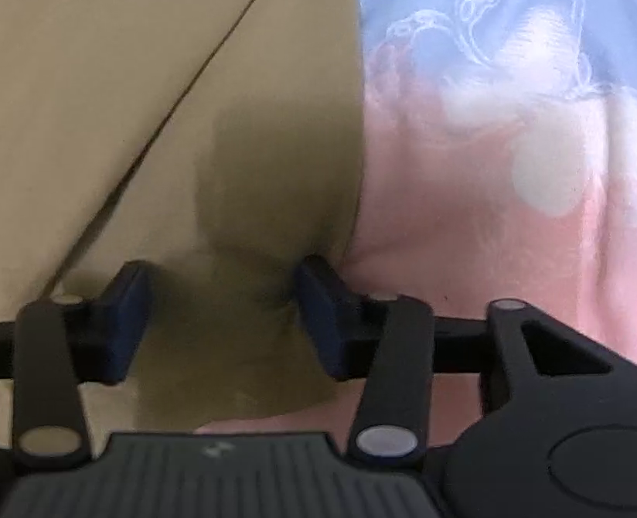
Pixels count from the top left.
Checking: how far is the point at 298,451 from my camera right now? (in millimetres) It's roughly 61mm from the lens.
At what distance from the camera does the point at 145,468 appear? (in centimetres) I'd say 5.6cm.
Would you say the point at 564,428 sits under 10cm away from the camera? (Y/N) Y
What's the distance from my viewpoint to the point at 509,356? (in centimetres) 7.9cm or so.
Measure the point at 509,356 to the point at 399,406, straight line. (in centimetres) Close to 2.0cm.
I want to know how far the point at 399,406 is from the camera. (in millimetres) Roughly 69mm from the viewpoint.
